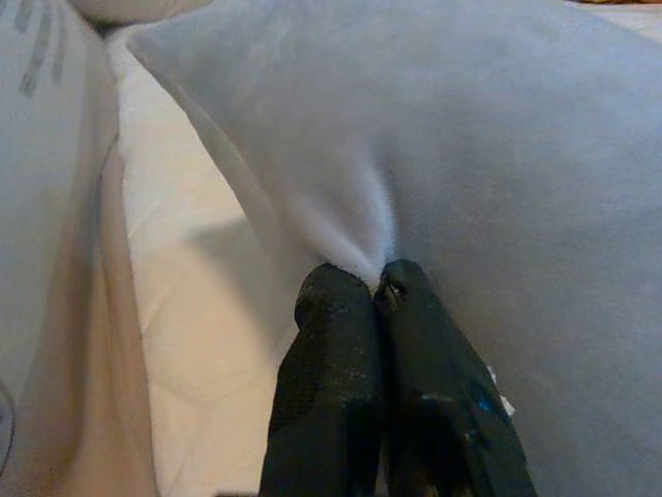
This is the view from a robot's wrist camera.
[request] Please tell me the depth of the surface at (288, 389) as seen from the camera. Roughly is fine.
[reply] ~62 millimetres.
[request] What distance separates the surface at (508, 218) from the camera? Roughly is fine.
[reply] ~95 millimetres.
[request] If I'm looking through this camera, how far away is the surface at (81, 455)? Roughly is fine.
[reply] ~223 millimetres.
